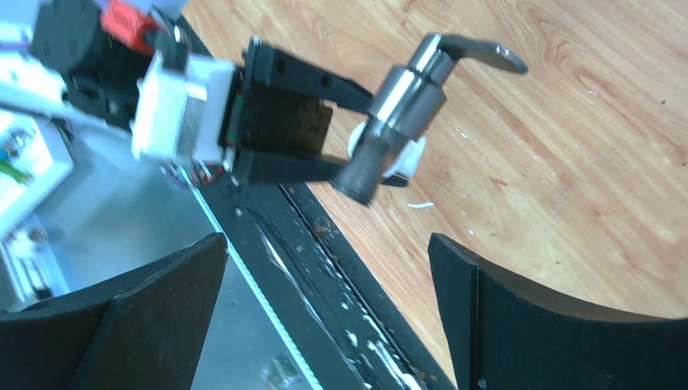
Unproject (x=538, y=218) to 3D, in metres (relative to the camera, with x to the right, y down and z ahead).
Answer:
(0.239, 0.031, 0.419)

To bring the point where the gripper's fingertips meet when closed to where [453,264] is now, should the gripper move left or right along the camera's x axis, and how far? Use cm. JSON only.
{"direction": "right", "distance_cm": 4.3}

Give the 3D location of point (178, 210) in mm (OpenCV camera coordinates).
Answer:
(-279, 30, 595)

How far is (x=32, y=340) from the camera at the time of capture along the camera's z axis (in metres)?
0.055

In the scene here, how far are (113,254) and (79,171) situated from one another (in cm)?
19.2

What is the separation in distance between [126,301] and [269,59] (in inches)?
5.96

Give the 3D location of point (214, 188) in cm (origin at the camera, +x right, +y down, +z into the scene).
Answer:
(-20.7, -0.8, 57.1)

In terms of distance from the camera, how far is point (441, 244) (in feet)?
0.422

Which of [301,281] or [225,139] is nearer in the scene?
[225,139]

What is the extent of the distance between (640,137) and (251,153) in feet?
1.435

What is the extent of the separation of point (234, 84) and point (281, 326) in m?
0.402

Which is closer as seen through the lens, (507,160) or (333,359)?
(507,160)

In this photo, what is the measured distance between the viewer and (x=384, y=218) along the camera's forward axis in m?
0.481

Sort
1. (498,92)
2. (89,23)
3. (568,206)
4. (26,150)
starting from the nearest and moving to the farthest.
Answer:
(89,23) → (568,206) → (498,92) → (26,150)

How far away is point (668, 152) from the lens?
0.383m

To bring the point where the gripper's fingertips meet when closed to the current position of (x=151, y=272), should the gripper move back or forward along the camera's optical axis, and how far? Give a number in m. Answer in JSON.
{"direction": "back", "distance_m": 0.053}

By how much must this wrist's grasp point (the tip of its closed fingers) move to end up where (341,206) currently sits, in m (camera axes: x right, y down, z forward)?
(0.006, 0.000, 0.354)

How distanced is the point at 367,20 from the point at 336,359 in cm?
48.8

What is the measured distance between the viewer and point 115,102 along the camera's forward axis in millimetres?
221

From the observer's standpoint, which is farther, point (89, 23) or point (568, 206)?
point (568, 206)

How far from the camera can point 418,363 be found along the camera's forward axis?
46.3 centimetres

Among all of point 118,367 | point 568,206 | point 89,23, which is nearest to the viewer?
point 118,367

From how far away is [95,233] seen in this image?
656 mm

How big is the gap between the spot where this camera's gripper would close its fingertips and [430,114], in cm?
7.1

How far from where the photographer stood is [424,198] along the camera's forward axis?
1.526ft

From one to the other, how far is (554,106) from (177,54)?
0.433 metres

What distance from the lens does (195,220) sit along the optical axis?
22.88 inches
